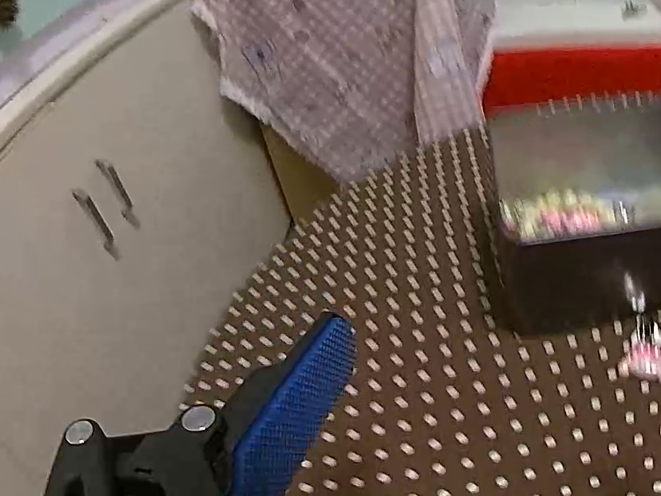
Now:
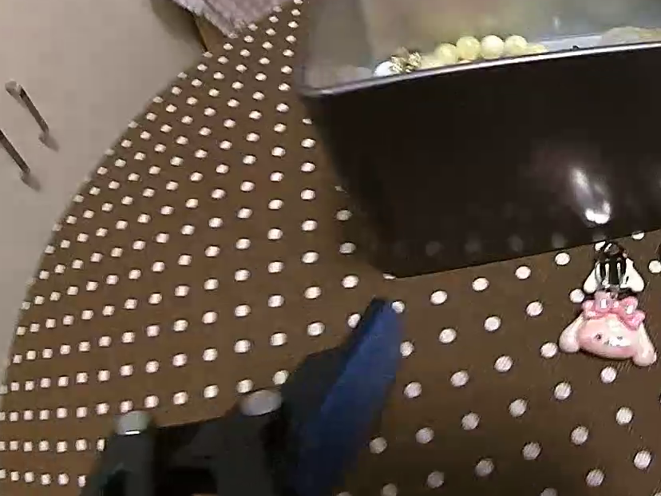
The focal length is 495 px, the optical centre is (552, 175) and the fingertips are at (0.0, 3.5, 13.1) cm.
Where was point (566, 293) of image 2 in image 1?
[620, 343]
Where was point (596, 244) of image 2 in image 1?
[637, 316]
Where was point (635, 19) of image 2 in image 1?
out of view
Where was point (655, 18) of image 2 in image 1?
out of view
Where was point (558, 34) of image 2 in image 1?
[611, 189]
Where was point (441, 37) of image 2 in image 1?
[538, 192]
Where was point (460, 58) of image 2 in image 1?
[550, 206]
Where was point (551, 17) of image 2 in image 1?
[607, 180]
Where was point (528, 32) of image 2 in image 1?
[592, 189]
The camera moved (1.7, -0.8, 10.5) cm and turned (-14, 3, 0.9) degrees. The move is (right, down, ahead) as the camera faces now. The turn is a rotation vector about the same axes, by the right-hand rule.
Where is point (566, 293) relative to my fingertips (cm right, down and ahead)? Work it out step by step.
Same point in image 1: (620, 343)
Lens distortion: too large to triangulate
Estimated depth ~ 12.8 cm
Right of the camera = (x - centre x) * depth / focal length = (566 - 552) * 12.8 / 495 = 0.4 cm
Down from the camera = (y - centre y) * depth / focal length = (293 - 175) * 12.8 / 495 = 3.1 cm
From the fingertips = (right, down, depth) - fingertips = (0.4, 3.1, 12.8) - (0.0, 3.5, 13.1) = (0.4, -0.4, -0.3) cm
Between the fingers? yes
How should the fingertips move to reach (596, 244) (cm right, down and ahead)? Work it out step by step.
Same point in image 1: (637, 316)
Lens distortion: too large to triangulate
Estimated depth ~ 13.8 cm
Right of the camera = (x - centre x) * depth / focal length = (596 - 552) * 13.8 / 495 = 1.2 cm
Down from the camera = (y - centre y) * depth / focal length = (244 - 175) * 13.8 / 495 = 1.9 cm
From the fingertips = (right, down, depth) - fingertips = (1.2, 1.9, 13.8) - (0.0, 3.5, 13.1) = (1.2, -1.6, 0.7) cm
Between the fingers? maybe
